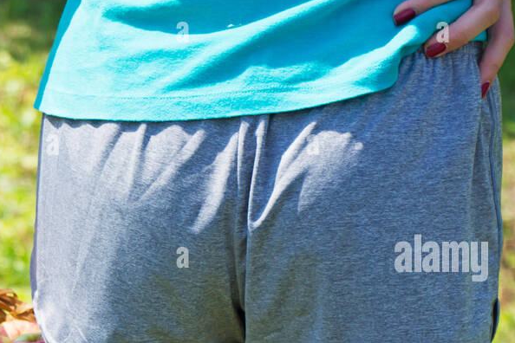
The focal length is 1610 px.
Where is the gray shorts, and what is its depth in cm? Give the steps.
Position in the image: (280, 245)
Edge pixels: (30, 269), (500, 225)
Size in the image = √((500 - 30)² + (269 - 225)²) = 472 px
Real size ≈ 32.7 cm
Distance = focal length · real size / size in the image = 1610 · 32.7 / 472 = 111.5 cm
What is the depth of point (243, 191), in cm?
110.4
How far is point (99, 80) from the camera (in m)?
1.16
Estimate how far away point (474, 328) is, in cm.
112.7
